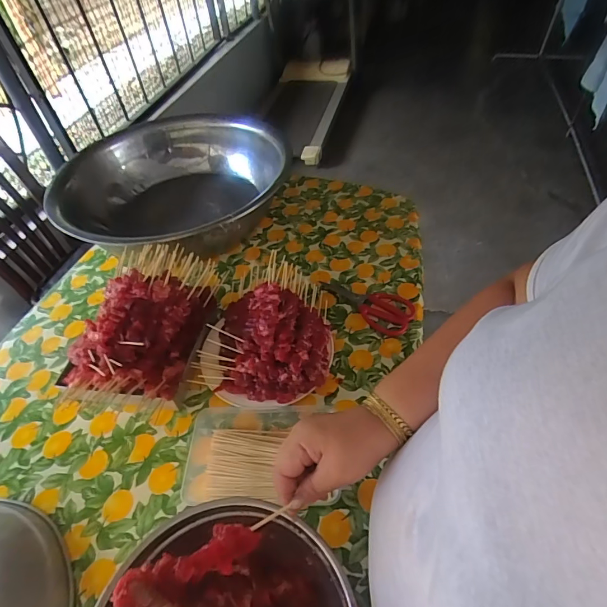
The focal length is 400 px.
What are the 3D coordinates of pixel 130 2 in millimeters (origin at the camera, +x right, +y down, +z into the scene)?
(-929, -1619, 2170)

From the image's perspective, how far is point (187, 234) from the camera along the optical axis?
834 mm

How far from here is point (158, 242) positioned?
82.1 centimetres

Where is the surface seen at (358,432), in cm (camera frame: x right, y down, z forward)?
(5.2, 12.2, 38.2)

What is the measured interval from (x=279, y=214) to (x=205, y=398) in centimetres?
59.3

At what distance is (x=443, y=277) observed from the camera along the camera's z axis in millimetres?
1977

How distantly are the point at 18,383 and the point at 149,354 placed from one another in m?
0.321

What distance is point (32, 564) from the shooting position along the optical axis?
1.807 feet

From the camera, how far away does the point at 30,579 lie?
21.22 inches

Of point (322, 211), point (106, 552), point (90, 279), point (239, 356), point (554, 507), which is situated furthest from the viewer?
point (322, 211)

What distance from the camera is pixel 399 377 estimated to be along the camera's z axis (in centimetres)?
41.6

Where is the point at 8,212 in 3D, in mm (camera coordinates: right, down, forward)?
(-1012, -312, 1382)

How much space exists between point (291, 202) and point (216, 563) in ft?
3.214

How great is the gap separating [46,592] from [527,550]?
635 mm

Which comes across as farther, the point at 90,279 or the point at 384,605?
the point at 90,279

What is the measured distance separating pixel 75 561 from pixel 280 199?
0.933 m

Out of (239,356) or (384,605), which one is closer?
(384,605)

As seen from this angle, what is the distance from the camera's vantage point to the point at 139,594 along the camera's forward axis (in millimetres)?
319

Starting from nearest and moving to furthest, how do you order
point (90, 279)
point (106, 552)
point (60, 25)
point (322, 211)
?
1. point (106, 552)
2. point (90, 279)
3. point (322, 211)
4. point (60, 25)

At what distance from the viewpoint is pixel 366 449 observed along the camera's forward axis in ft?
1.235

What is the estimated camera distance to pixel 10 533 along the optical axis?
56.9cm

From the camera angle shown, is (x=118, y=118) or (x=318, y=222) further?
(x=118, y=118)

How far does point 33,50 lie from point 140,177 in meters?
0.954
